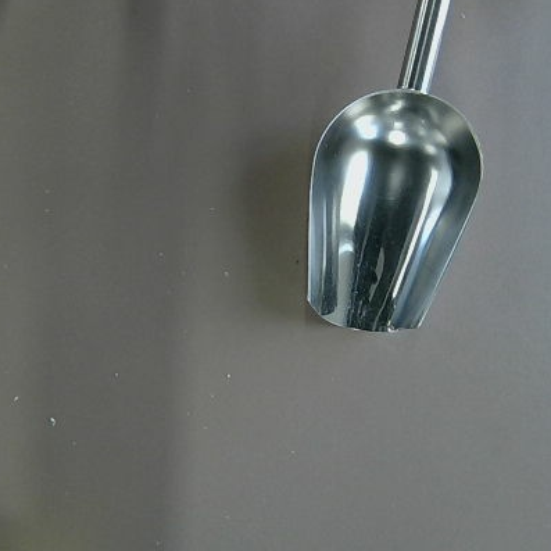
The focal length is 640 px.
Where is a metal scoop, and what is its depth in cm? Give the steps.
Location: (397, 165)
Opposite edges: (344, 109), (481, 154)
Span in the image = sqrt((481 - 344)^2 + (154 - 109)^2) = 144 px
Real span: about 8.1 cm
Depth = focal length * real span / span in the image = 640 * 8.1 / 144 = 36.0 cm
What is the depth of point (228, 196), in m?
0.41
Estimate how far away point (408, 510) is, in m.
0.40
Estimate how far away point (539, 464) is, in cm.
39.6
